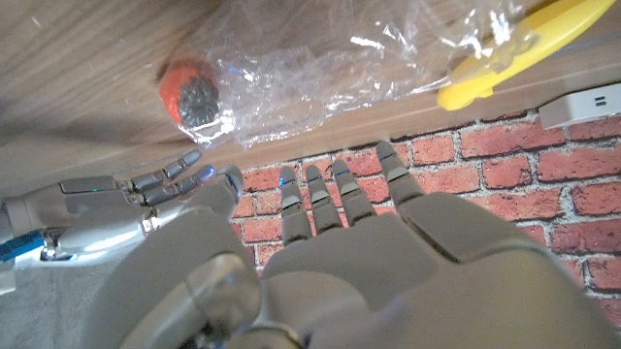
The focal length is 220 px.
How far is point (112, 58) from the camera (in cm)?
14.9
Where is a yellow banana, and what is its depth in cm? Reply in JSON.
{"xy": [525, 44], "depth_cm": 16.8}
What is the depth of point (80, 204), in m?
0.226
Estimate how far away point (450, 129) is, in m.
0.506
